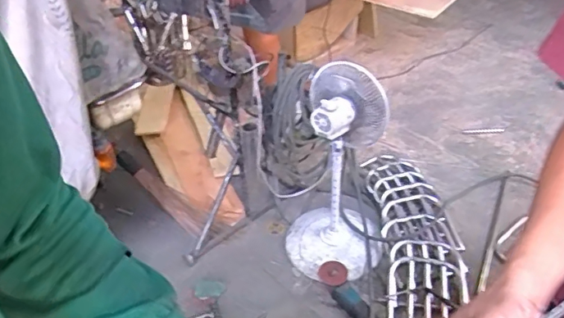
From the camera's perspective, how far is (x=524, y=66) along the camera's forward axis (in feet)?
8.746

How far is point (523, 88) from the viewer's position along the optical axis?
8.317 ft

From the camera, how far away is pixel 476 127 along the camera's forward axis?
7.634 ft

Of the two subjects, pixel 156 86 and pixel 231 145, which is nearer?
pixel 231 145

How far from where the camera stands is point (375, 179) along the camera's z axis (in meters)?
2.002

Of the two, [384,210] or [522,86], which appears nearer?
[384,210]

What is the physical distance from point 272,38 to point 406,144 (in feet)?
2.502

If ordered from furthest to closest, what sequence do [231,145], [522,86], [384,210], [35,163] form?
1. [522,86]
2. [384,210]
3. [231,145]
4. [35,163]

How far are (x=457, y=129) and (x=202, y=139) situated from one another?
1170mm

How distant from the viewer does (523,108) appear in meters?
2.364

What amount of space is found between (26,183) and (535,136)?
2263 millimetres

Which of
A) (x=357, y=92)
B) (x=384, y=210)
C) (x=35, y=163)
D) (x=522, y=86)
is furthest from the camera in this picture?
(x=522, y=86)

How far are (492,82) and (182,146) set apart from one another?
1.616 metres

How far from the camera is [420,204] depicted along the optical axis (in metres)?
1.855

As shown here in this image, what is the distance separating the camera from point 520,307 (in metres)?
0.443

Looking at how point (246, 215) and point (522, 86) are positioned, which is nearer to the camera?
point (246, 215)

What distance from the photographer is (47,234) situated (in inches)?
15.72

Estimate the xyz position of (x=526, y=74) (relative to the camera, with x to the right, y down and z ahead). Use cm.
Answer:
(125.8, -43.2, 259.3)

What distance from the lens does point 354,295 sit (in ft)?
5.276

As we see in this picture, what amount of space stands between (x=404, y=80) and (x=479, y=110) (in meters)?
0.460

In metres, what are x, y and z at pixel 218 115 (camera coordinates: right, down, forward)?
(-0.222, -0.153, 1.760)

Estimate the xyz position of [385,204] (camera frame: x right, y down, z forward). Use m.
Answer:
(0.386, 0.169, 1.878)

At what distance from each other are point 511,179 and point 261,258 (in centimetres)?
105.6
